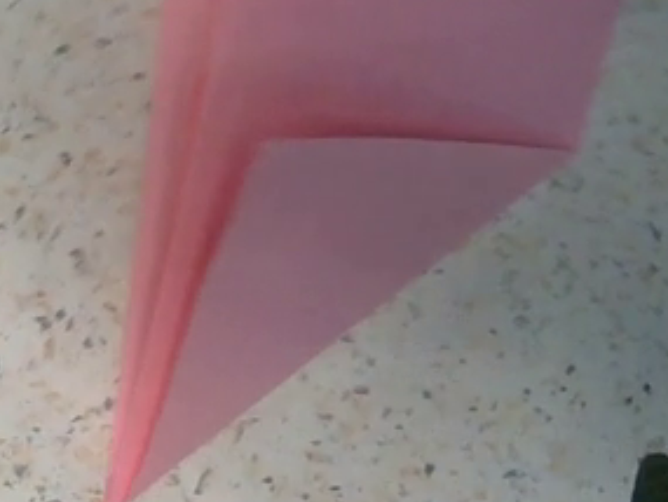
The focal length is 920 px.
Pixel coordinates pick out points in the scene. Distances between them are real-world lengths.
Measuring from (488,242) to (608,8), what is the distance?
2.33 inches

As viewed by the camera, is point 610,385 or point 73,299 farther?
point 610,385

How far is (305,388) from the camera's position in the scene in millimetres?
208

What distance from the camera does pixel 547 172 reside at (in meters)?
0.215

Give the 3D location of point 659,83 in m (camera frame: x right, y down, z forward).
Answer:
(0.074, -0.039, 0.219)

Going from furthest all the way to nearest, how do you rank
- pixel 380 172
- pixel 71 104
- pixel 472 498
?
pixel 472 498 → pixel 380 172 → pixel 71 104

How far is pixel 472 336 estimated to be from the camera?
0.218 meters

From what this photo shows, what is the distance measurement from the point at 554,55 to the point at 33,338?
0.130 meters

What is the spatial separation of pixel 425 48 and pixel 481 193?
0.116 ft

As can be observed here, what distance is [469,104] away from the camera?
206 millimetres

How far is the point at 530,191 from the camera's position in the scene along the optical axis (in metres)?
0.215

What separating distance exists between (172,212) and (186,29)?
38 millimetres

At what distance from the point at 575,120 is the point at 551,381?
2.40 inches

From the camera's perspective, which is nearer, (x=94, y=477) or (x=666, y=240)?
(x=94, y=477)

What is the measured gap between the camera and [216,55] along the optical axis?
0.186m

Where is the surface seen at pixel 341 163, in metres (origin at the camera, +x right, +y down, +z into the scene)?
(0.001, -0.019, 0.200)

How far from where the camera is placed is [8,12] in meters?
0.173

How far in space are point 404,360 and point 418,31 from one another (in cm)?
7.3

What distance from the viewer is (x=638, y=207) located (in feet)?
0.734

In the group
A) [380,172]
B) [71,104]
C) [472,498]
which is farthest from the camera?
[472,498]

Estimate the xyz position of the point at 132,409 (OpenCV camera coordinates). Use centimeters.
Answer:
(-4.4, 3.4, 19.8)

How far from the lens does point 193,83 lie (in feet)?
0.613

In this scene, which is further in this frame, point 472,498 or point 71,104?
point 472,498
